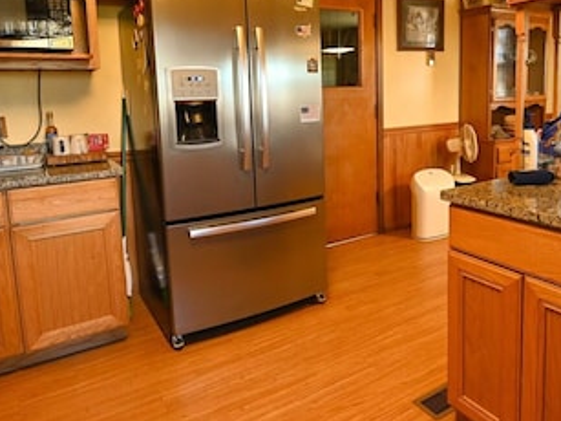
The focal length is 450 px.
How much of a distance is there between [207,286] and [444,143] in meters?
2.82

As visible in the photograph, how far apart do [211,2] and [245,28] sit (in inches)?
8.4

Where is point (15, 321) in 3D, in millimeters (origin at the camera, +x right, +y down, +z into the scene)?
(-1212, 483, 2305)

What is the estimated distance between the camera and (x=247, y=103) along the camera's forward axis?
2.34 metres

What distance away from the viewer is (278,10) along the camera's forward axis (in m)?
2.30

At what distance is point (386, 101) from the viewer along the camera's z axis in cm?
378

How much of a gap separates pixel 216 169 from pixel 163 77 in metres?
0.53

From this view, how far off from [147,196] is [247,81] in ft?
3.10

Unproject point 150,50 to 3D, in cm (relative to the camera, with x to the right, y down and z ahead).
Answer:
(-62, -79, 215)

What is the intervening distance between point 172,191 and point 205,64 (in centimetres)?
65

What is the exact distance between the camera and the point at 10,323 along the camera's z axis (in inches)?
90.4

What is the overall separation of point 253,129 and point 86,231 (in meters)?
0.96

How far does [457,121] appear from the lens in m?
4.24

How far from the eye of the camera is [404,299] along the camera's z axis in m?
2.84

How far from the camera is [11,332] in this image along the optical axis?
90.9 inches

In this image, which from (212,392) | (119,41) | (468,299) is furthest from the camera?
(119,41)

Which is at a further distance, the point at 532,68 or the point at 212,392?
the point at 532,68

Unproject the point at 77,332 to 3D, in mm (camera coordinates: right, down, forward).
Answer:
(-988, 573, 2445)

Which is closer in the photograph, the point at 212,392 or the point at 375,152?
the point at 212,392

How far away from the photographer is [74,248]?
2344 millimetres

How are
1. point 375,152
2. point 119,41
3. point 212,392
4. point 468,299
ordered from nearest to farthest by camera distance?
point 468,299 < point 212,392 < point 119,41 < point 375,152

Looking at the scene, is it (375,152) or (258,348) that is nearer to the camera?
(258,348)

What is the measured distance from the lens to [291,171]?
101 inches
